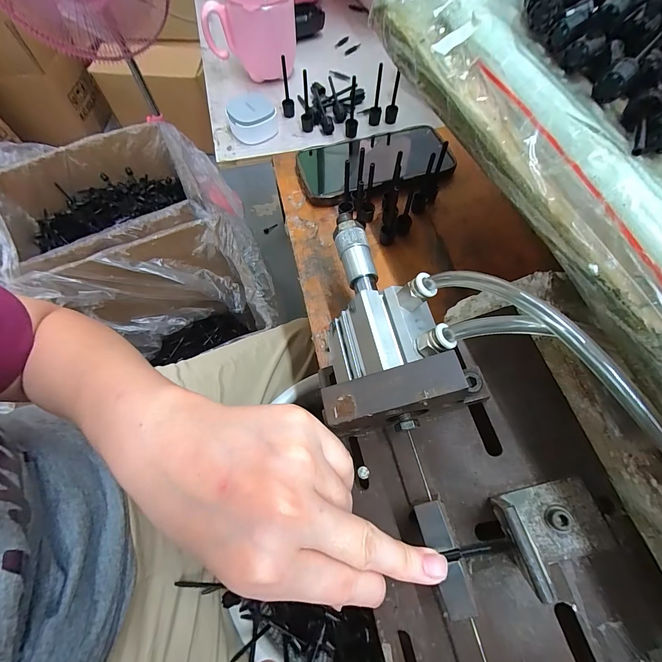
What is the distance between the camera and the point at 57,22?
0.675m

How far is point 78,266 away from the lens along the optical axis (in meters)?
0.639

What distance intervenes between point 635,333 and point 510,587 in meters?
0.145

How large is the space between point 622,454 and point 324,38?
61.3 cm

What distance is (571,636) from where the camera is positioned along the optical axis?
16.2cm

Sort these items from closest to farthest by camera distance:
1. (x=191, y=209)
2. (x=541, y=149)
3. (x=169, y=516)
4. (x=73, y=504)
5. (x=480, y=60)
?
(x=169, y=516) → (x=541, y=149) → (x=480, y=60) → (x=73, y=504) → (x=191, y=209)

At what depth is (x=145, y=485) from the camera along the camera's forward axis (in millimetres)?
144

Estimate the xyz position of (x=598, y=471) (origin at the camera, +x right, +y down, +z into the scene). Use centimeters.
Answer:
(14.8, 7.8, 18.1)

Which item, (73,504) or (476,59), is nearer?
(476,59)

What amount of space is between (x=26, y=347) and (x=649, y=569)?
383 millimetres

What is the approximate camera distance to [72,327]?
0.246 metres

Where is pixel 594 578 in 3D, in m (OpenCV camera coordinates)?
(0.134, 0.126, 0.166)

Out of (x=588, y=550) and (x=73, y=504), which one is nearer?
(x=588, y=550)

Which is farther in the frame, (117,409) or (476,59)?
(476,59)

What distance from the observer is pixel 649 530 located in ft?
0.582

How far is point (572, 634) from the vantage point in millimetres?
162

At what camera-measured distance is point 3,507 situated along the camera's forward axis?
0.599 ft

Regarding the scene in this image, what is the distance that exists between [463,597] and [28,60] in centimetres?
183.8

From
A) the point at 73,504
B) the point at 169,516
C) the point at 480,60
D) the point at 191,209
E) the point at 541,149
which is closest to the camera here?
the point at 169,516

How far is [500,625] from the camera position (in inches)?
6.70

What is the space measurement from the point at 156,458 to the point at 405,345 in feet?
0.436

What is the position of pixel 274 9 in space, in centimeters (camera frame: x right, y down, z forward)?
(-6.5, -36.9, 37.5)

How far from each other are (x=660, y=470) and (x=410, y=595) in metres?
0.159
